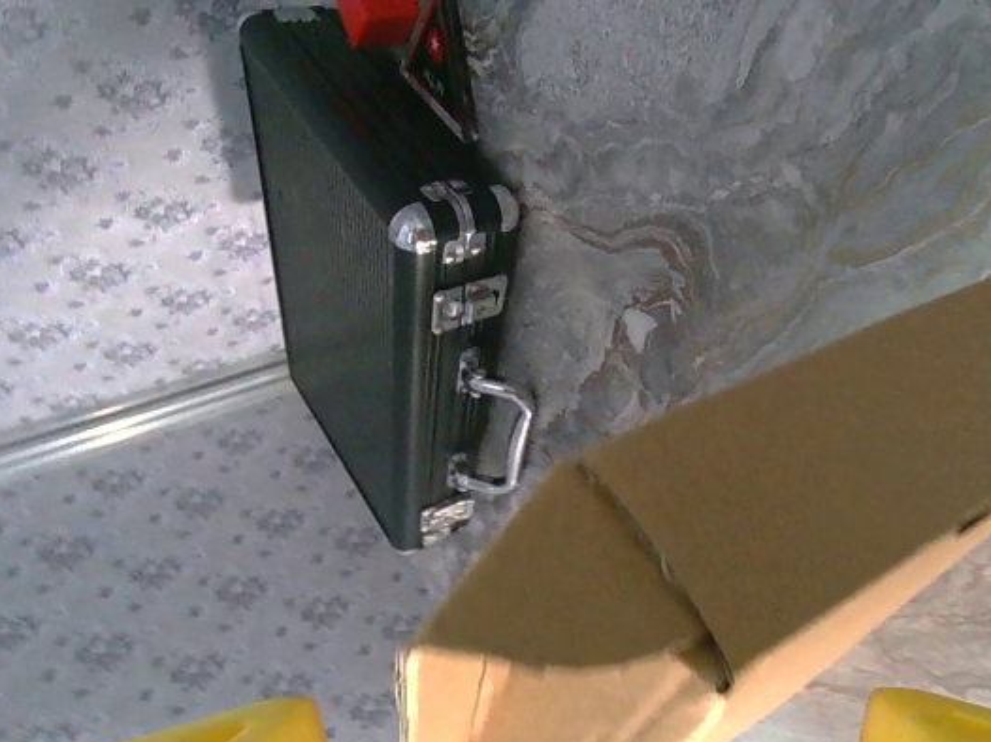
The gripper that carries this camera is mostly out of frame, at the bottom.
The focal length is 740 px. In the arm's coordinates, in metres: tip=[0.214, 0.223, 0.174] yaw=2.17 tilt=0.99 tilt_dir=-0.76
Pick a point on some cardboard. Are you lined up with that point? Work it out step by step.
Cardboard: pixel (694, 565)
Going straight down, the gripper lands at: (662, 689)
Offset right in the picture: about -0.003 m
Offset up in the picture: about 0.017 m
Picture right, in the arm's axes = (cos(yaw), sin(yaw)) = (cos(2.17), sin(2.17)) = (-0.564, 0.826)
Picture up, in the arm's axes = (-sin(yaw), cos(yaw)) = (-0.826, -0.564)
Move = offset right * picture right + offset up * picture up = -0.003 * (-0.564, 0.826) + 0.017 * (-0.826, -0.564) = (-0.012, -0.012) m
New position = tip + move = (0.214, 0.223) + (-0.012, -0.012) = (0.202, 0.211) m
Length of the move = sqrt((-0.012)^2 + (-0.012)^2) = 0.017 m
Lined up (within 0.02 m)? 0.017 < 0.02, so yes
